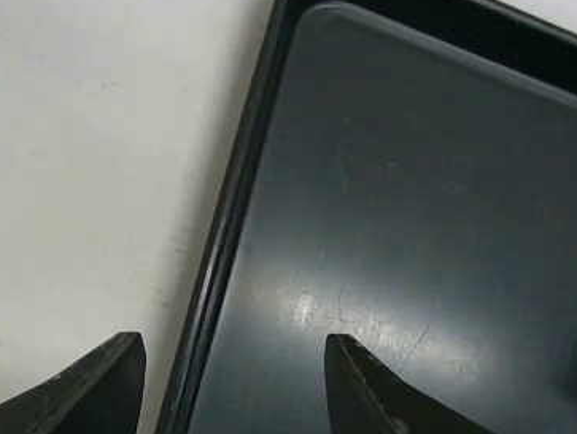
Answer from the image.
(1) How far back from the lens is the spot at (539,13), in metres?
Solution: Around 0.348 m
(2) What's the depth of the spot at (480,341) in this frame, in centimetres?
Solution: Around 29.7 cm
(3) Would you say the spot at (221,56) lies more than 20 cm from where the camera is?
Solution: Yes
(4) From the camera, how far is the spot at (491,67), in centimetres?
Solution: Around 33.0 cm
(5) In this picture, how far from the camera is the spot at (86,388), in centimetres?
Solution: Around 10.3 cm
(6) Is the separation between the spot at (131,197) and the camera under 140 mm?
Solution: No
